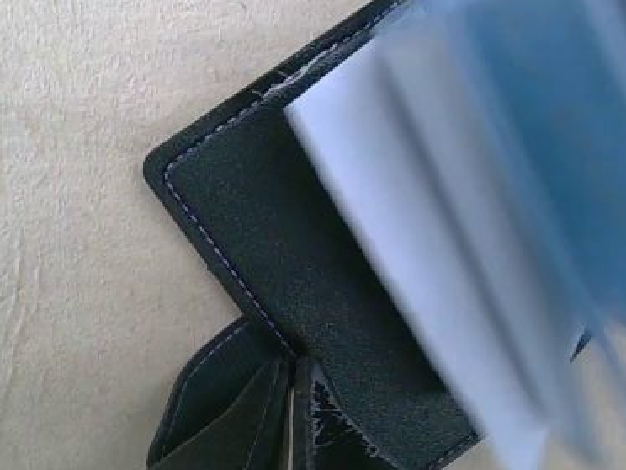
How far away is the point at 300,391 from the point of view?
4.59 inches

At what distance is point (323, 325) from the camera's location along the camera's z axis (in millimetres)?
148

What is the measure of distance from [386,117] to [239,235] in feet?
0.13

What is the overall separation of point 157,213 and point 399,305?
5.8 cm

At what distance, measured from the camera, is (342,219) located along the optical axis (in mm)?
144

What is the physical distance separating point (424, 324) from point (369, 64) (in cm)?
5.5

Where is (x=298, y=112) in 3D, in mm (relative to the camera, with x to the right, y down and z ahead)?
(-3, -24, 128)

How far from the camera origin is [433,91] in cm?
13.8

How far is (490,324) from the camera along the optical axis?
147mm

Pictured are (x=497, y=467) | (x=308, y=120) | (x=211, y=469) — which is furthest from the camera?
(x=497, y=467)

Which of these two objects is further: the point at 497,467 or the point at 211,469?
the point at 497,467

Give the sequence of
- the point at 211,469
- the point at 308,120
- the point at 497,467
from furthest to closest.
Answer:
the point at 497,467
the point at 308,120
the point at 211,469

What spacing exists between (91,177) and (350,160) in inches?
2.13

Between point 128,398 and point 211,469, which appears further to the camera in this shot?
point 128,398

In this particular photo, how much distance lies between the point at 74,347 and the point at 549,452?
0.420 ft

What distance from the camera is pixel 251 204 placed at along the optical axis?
141 mm

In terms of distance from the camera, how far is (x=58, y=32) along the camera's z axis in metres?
0.13

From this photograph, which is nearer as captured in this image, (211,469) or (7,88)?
(211,469)

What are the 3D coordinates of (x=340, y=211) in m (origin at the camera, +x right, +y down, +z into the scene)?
(0.006, -0.005, 0.143)

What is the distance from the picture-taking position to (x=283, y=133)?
140 millimetres

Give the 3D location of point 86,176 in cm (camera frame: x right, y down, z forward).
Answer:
(-4.7, -1.2, 13.7)

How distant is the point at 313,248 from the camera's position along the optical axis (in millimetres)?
144

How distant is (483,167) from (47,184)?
3.61 inches
